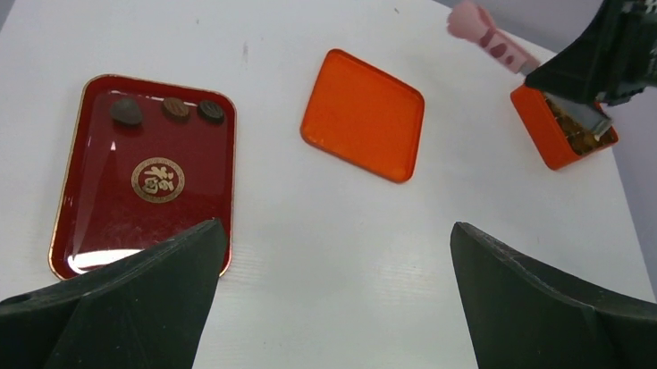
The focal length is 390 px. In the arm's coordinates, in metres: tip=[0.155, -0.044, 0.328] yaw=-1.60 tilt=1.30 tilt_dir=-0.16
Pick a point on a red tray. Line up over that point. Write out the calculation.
Red tray: pixel (118, 216)
Where the gripper would land: (227, 300)
Gap right in the image ≈ -0.124 m
Gap up in the image ≈ 0.080 m
Image right, in the arm's axes = (cos(yaw), sin(yaw)) = (cos(-1.60), sin(-1.60)) = (-0.029, -1.000)
Image up, in the arm's axes = (-sin(yaw), cos(yaw)) = (1.000, -0.029)
Move = gap right × image right + gap up × image up = -0.124 × (-0.029, -1.000) + 0.080 × (1.000, -0.029) = (0.084, 0.122) m
New position = tip + move = (0.155, -0.044) + (0.084, 0.122) = (0.239, 0.078) m
Distance to move = √(0.084² + 0.122²) = 0.148 m
Lined up before the move (within 0.02 m)? 0.148 ≥ 0.02, so no
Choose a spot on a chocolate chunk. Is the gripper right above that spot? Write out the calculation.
Chocolate chunk: pixel (126, 113)
Where the gripper would land: (227, 300)
Gap right in the image ≈ -0.138 m
Gap up in the image ≈ 0.196 m
Image right, in the arm's axes = (cos(yaw), sin(yaw)) = (cos(-1.60), sin(-1.60)) = (-0.029, -1.000)
Image up, in the arm's axes = (-sin(yaw), cos(yaw)) = (1.000, -0.029)
Move = gap right × image right + gap up × image up = -0.138 × (-0.029, -1.000) + 0.196 × (1.000, -0.029) = (0.200, 0.132) m
New position = tip + move = (0.155, -0.044) + (0.200, 0.132) = (0.355, 0.088) m
Distance to move = √(0.200² + 0.132²) = 0.240 m
Lined up (within 0.02 m)? 0.240 ≥ 0.02, so no
